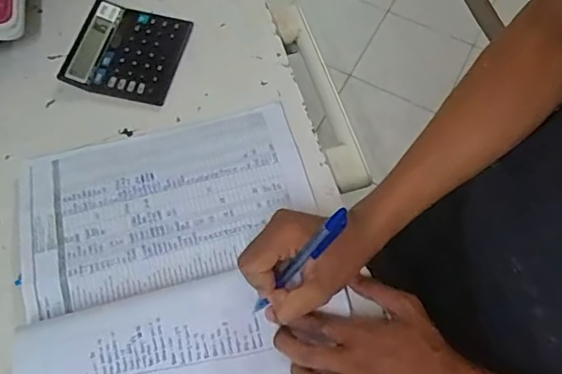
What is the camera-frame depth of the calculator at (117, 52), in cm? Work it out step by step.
Edges: (74, 40), (178, 67)
True span parallel to the image plane ≈ 13.1 cm
Span in pixels = √((178 − 74)² + (67 − 40)²) = 107 px
Focal length ≈ 530 px
Depth = focal length × true span ÷ span in pixels = 530 × 13.1 ÷ 107 = 64.9 cm
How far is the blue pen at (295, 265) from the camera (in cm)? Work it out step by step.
Edges: (348, 213), (254, 309)
True span parallel to the image plane ≈ 11.8 cm
Span in pixels = √((348 − 254)² + (309 − 213)²) = 134 px
Depth = focal length × true span ÷ span in pixels = 530 × 11.8 ÷ 134 = 46.7 cm
